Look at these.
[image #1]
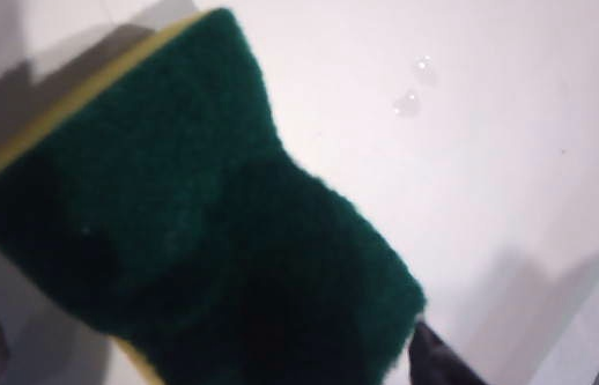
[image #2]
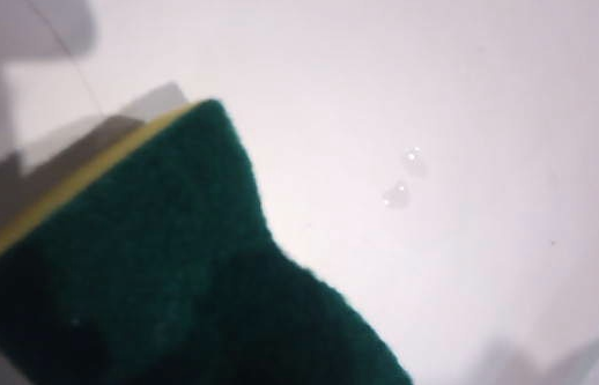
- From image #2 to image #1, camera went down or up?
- down
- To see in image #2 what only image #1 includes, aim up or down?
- down
